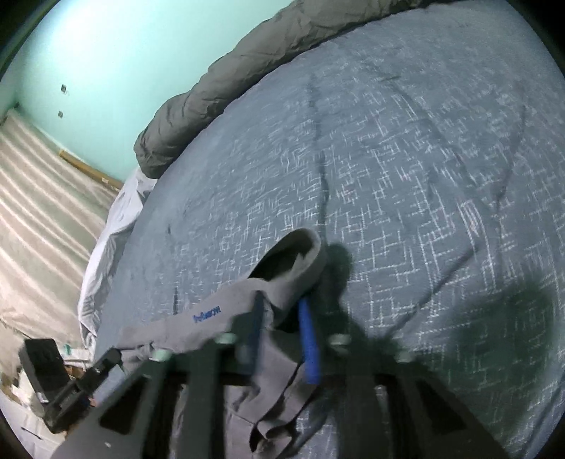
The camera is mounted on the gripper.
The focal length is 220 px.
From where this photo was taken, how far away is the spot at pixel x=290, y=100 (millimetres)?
335 mm
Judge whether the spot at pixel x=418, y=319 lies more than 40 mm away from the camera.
yes
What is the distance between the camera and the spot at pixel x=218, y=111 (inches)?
27.4 in
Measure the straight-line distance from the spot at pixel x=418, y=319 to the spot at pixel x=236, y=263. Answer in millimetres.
163 mm
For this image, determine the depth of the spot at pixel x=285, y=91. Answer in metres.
0.384 m
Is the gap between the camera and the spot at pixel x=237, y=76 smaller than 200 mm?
no
